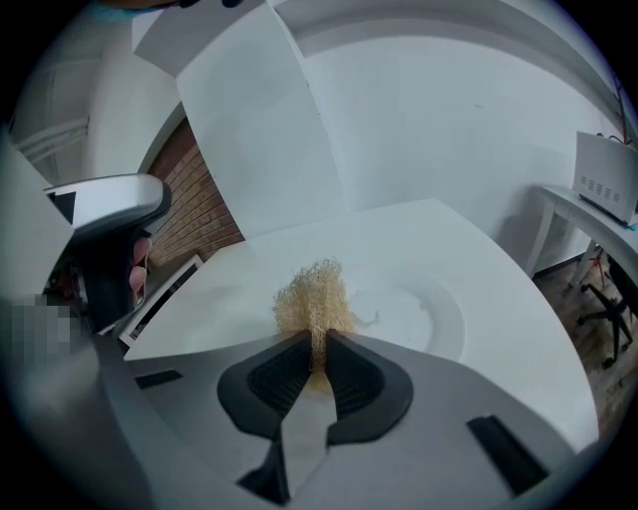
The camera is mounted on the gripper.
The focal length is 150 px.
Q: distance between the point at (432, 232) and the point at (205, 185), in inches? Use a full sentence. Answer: The direct distance between the point at (432, 232) and the point at (205, 185) works out to 34.2 inches.
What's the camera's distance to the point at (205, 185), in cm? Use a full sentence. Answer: Looking through the camera, the point at (205, 185) is about 57.8 centimetres away.
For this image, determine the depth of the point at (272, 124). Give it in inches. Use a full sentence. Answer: The point at (272, 124) has a depth from the camera of 11.5 inches.
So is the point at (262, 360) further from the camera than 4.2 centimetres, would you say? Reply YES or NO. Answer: YES
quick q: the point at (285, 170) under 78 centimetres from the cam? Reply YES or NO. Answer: YES
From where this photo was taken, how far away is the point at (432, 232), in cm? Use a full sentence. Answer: Measured from the camera, the point at (432, 232) is 22.8 centimetres away.
